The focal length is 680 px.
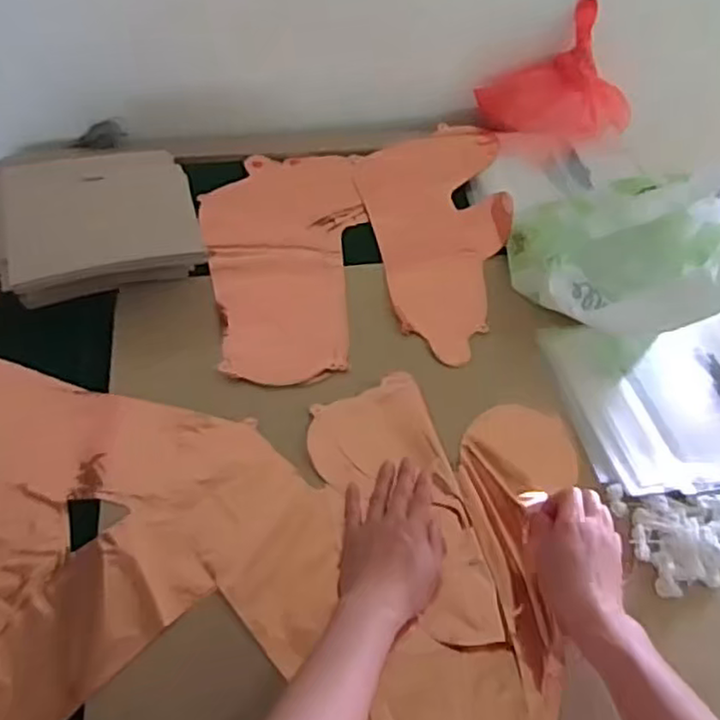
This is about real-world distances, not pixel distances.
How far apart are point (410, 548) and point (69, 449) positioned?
0.337m

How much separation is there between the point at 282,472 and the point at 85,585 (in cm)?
19.6

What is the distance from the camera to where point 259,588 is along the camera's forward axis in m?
0.583

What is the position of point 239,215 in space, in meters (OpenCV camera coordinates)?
(-0.159, -0.191, 0.898)

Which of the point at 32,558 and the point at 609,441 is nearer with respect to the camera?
the point at 32,558

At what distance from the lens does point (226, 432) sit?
67.7 cm

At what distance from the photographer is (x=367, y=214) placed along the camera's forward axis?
0.912 metres

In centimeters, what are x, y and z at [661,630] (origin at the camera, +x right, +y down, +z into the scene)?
(26.5, 23.8, 59.7)

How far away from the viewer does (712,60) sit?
109.0 centimetres

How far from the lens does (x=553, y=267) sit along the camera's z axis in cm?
71.3

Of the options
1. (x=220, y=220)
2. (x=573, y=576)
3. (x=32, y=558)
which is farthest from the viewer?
(x=220, y=220)

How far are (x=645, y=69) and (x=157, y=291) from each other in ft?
2.757

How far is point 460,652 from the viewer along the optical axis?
554 millimetres

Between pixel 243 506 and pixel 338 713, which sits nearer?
pixel 338 713

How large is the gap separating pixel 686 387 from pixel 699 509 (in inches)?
5.93

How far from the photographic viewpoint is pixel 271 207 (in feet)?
2.983

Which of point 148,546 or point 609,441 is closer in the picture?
point 148,546

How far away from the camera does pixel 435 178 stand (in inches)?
37.87

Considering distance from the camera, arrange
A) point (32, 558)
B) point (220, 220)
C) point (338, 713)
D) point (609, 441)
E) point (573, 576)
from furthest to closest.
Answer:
1. point (220, 220)
2. point (609, 441)
3. point (32, 558)
4. point (573, 576)
5. point (338, 713)

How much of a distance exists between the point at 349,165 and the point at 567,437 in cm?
50.5

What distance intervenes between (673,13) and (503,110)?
32.4 centimetres

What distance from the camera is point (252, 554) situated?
0.608 m

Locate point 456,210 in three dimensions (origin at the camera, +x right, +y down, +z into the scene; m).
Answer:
(0.130, -0.203, 0.924)
